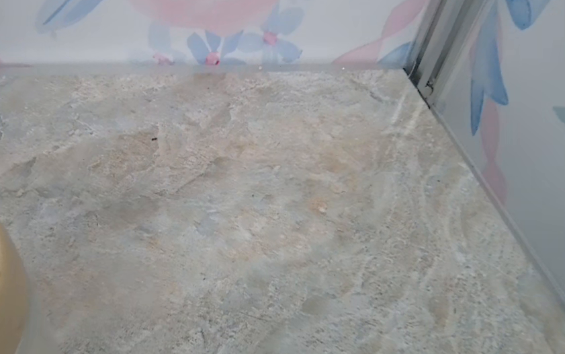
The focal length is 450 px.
### Would you say the point at (156, 305) sits under 16 cm away from the camera? Yes or no?
no

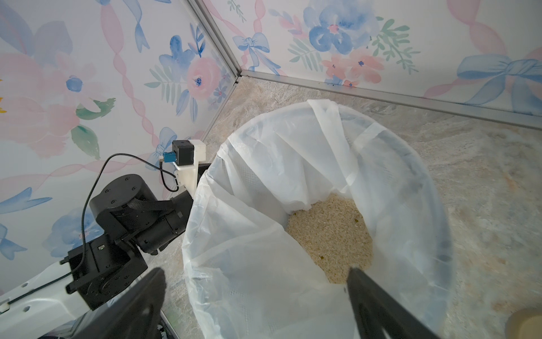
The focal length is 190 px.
### Would you say the point at (342, 50) sits under 90 cm away from the camera? Yes or no?
yes

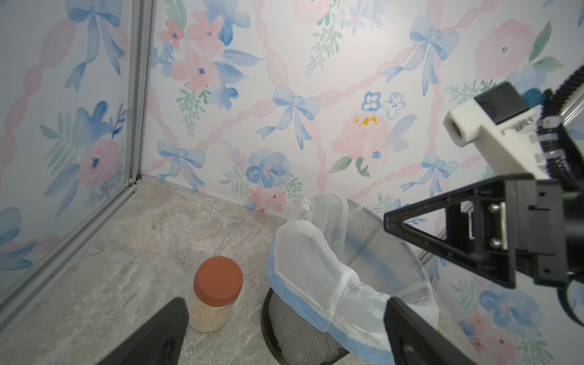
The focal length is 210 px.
### Would you say the point at (252, 79) sits under 96 cm away from the camera? Yes or no?
yes

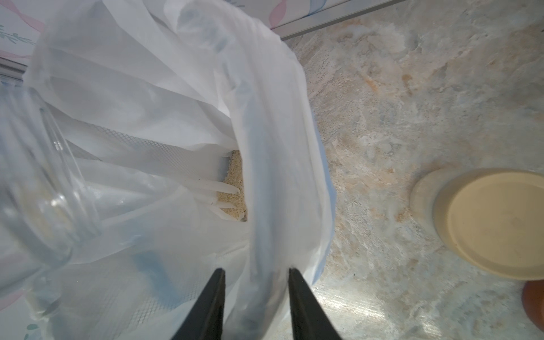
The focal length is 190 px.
### Would you say the point at (384, 212) sits under 20 cm away from the camera? Yes or no?
no

